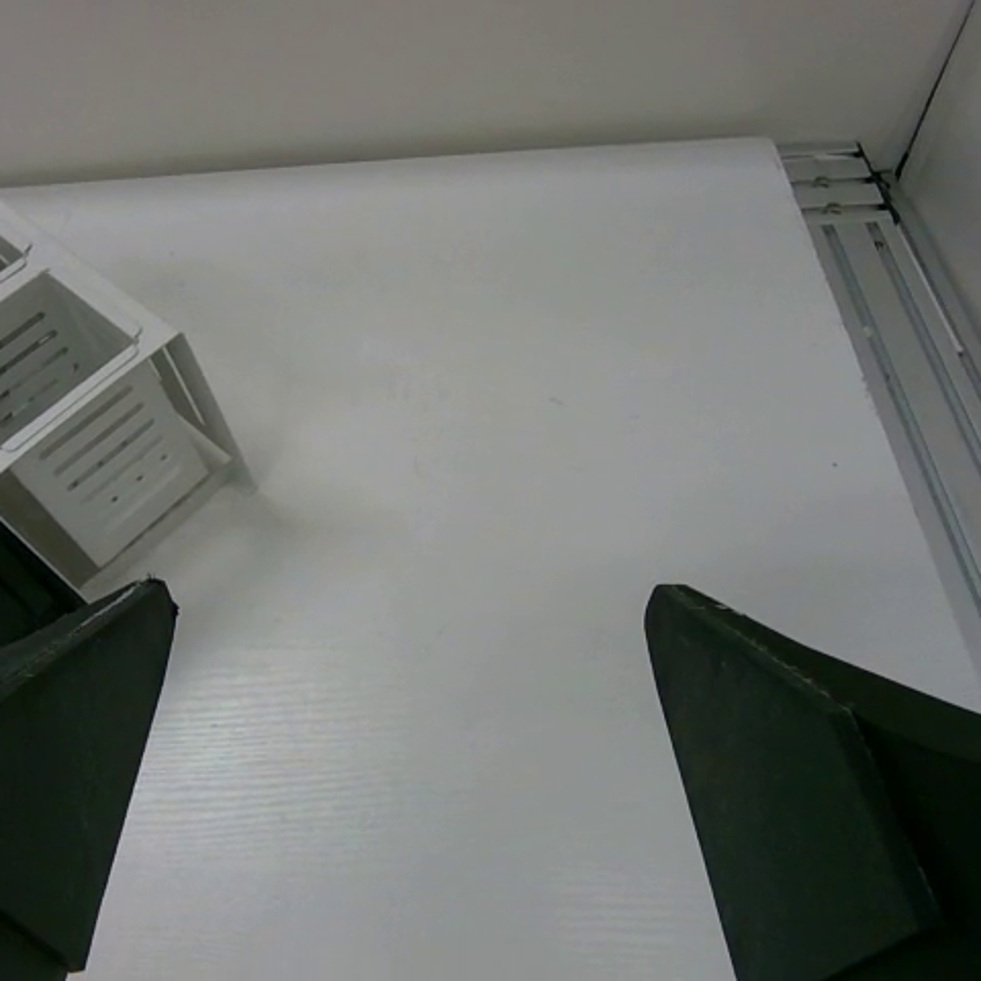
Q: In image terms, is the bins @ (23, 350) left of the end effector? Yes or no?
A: yes
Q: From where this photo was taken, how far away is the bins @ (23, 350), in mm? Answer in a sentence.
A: Its depth is about 391 millimetres.
